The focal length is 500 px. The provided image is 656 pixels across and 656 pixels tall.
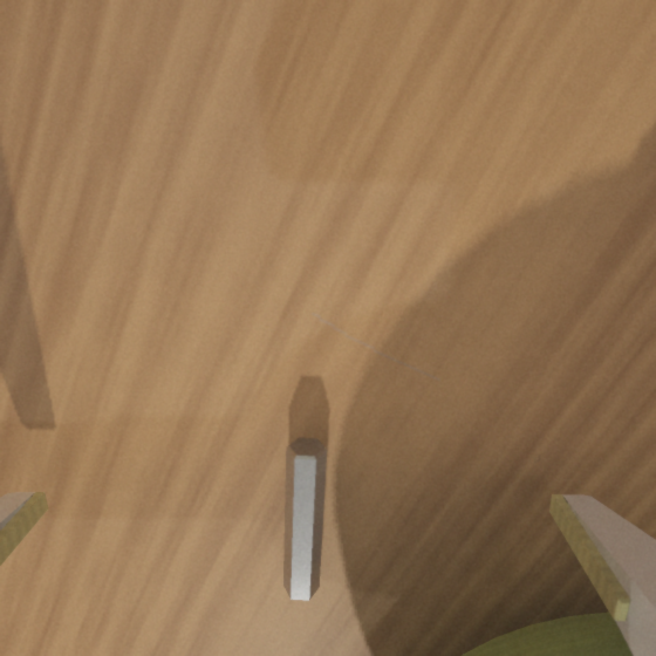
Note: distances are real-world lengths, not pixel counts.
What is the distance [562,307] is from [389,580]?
0.08 metres

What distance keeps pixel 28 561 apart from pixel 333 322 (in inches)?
3.97

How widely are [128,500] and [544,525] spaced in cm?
9.9

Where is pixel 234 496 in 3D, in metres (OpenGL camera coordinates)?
(-0.022, -0.039, -0.117)

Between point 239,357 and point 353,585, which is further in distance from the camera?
point 353,585

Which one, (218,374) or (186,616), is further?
(186,616)

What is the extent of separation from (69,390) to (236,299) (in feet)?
0.14

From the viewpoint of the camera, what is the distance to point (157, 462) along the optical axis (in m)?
0.11

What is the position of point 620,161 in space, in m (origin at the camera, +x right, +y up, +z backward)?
(0.052, 0.030, -0.088)

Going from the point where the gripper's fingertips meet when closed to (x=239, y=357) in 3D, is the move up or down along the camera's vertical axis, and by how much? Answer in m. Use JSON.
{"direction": "up", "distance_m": 0.031}

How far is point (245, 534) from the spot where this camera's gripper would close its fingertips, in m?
0.02

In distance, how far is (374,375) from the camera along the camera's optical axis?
0.10m

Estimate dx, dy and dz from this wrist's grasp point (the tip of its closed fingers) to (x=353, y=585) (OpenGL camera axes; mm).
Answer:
(13, -28, -18)

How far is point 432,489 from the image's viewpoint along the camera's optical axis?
4.51 inches

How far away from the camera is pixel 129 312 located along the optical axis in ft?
0.33

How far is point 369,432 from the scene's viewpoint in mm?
110

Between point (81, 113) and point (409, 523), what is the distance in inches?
4.30

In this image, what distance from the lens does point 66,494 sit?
0.387 feet

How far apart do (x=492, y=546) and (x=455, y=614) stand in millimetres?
24

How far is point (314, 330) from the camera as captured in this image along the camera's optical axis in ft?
0.33

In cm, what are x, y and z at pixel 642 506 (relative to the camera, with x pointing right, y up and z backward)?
(7.2, -4.1, -11.5)

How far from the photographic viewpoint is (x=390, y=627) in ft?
0.43

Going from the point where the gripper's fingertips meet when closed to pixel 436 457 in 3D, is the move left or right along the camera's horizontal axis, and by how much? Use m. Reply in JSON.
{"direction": "right", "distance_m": 0.031}

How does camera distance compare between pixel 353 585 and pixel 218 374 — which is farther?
pixel 353 585

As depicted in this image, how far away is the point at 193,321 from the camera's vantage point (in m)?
0.10
